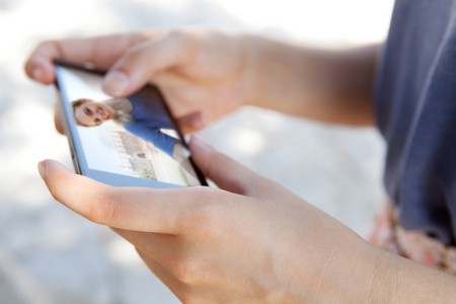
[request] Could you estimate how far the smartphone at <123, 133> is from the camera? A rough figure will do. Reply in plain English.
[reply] Seen from the camera, the smartphone at <123, 133> lies at a depth of 45 centimetres.
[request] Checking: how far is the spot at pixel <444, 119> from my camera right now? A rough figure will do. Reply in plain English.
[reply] The camera sees the spot at pixel <444, 119> at a depth of 44 centimetres.
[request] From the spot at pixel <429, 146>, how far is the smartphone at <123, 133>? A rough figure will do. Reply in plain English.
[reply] distance from the spot at pixel <429, 146> to the smartphone at <123, 133> is roughly 20 centimetres
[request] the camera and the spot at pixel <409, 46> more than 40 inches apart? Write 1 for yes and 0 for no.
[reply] 0
